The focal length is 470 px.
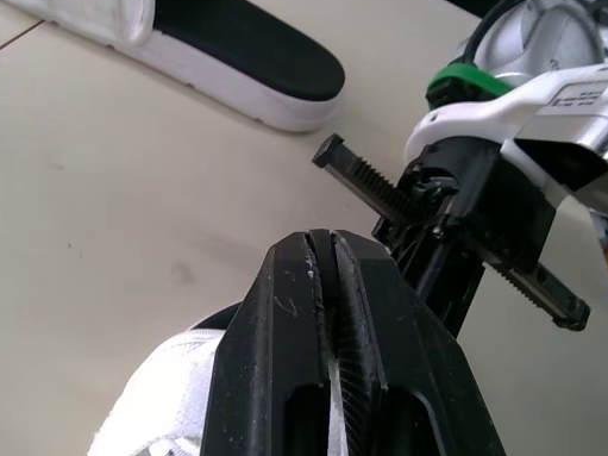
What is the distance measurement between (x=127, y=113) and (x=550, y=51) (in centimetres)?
20.0

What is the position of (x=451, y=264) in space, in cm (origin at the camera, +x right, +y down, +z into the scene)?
(5.2, 1.3, 16.9)

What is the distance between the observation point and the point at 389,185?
0.619 ft

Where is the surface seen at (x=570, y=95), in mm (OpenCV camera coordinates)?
(77, -38, 138)

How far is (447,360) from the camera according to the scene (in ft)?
0.216

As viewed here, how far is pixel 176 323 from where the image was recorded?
0.606 ft

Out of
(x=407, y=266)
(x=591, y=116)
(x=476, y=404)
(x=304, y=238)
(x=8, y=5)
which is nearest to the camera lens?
(x=476, y=404)

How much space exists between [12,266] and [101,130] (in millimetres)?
84

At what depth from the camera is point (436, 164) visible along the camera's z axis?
18.2cm

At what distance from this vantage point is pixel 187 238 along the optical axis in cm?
21.0

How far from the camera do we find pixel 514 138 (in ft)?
0.498

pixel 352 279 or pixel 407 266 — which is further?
pixel 407 266

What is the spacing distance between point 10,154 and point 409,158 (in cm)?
17.8

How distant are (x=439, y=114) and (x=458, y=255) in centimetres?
5.7

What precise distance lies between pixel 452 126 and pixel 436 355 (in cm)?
13.6

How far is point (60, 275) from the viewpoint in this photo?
6.90 inches

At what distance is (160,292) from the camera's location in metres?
0.189

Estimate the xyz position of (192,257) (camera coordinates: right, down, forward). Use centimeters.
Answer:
(-4.9, 1.3, 20.4)

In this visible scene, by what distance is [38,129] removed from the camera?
8.30 inches

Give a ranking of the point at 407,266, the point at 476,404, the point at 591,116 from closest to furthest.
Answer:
the point at 476,404, the point at 591,116, the point at 407,266

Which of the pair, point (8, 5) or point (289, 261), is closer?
point (289, 261)

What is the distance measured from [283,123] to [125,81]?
92mm
